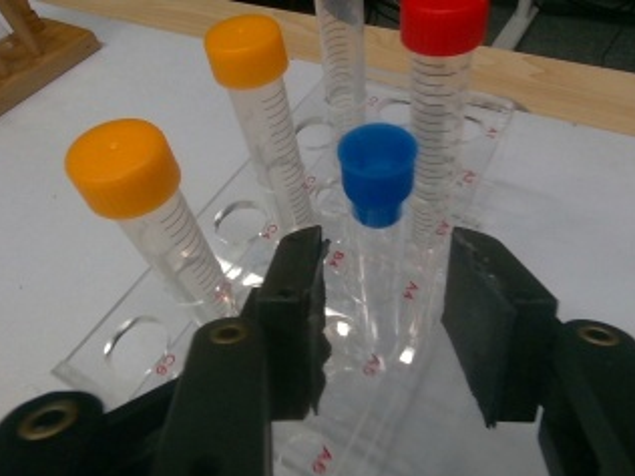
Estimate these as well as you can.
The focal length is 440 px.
the blue cap max extent ... 2.0cm.
distance camera to the orange-capped tube at x=123, y=171 ... 8.7cm.
object width the blue cap ... 1.4cm.
